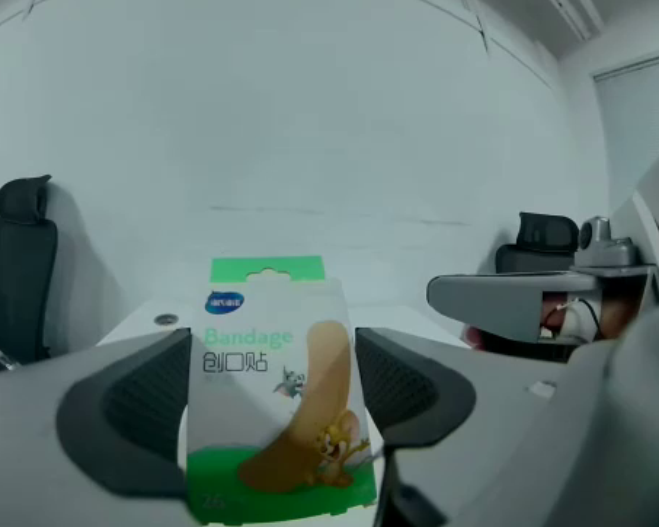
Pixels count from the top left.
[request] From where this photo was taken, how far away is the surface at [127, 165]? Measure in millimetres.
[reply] Estimated at 437 mm.
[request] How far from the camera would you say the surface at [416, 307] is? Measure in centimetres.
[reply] Roughly 88 cm.
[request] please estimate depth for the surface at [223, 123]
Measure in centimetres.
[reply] Depth: 51 cm.
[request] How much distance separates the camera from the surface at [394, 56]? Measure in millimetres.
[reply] Approximately 631 mm.
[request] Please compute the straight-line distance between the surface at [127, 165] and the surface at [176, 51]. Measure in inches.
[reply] Somewhere around 17 in.
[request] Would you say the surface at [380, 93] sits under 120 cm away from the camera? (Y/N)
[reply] Y
